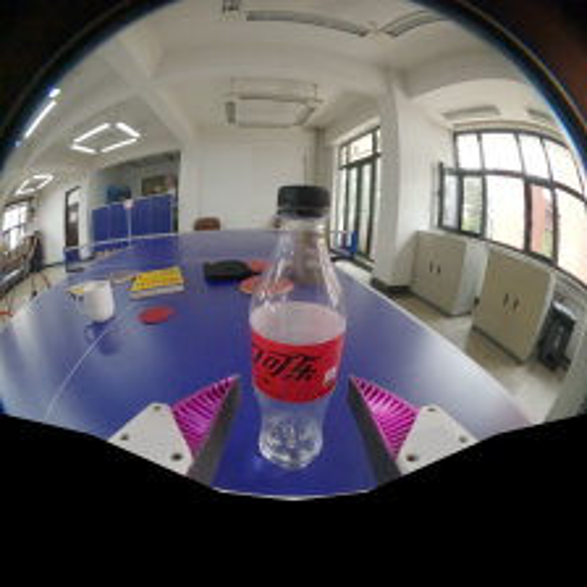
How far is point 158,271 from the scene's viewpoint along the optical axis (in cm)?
81.8

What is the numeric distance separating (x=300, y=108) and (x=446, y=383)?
6.016m

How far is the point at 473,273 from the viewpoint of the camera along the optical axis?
215.6cm

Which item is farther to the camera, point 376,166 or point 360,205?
point 360,205

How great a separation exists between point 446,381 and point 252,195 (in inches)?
258.16

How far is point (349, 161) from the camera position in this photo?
5.026 meters

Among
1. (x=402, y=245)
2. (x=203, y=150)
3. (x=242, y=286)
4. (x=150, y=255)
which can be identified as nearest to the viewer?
(x=242, y=286)

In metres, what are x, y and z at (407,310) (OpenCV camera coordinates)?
(1.387, 0.216, 2.557)

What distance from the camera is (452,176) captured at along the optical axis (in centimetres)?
279.5

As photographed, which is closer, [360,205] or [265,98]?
[265,98]

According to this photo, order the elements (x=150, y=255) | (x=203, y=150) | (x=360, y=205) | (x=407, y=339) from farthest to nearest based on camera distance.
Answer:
(x=203, y=150)
(x=360, y=205)
(x=150, y=255)
(x=407, y=339)

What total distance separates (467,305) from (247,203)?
5.810 metres

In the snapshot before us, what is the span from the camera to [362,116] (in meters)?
3.479

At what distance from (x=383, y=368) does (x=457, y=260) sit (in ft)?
8.468

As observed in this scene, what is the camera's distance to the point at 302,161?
5953mm

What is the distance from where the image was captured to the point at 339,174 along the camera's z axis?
552.2 centimetres

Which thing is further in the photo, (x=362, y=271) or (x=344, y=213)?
(x=344, y=213)

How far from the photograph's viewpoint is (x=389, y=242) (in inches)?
118.21

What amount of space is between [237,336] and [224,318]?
0.089 m

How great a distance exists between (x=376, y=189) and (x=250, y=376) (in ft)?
15.273

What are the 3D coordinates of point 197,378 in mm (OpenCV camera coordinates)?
(-143, 128, 303)

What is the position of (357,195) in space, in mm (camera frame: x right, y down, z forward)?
(1463, -2237, 4789)

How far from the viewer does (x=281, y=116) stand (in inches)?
184.20
